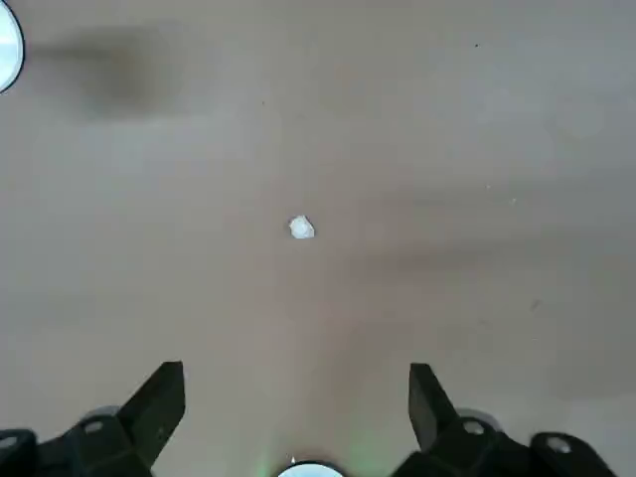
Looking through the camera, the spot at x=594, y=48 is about 20.3 inches away.
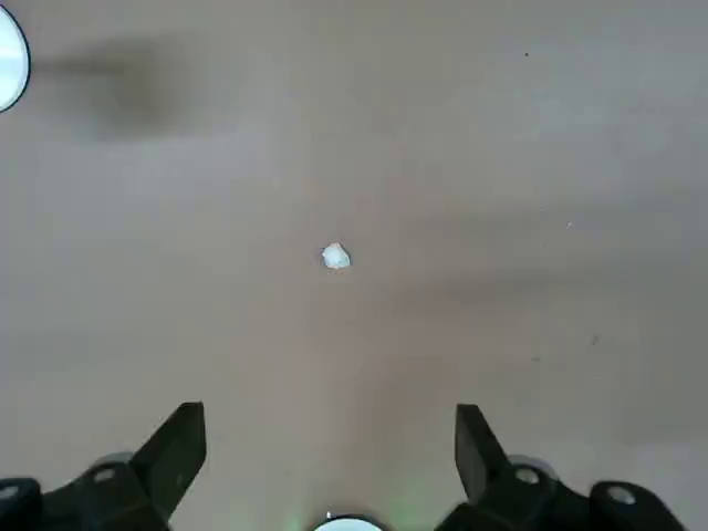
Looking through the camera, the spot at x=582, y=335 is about 23.7 inches away.
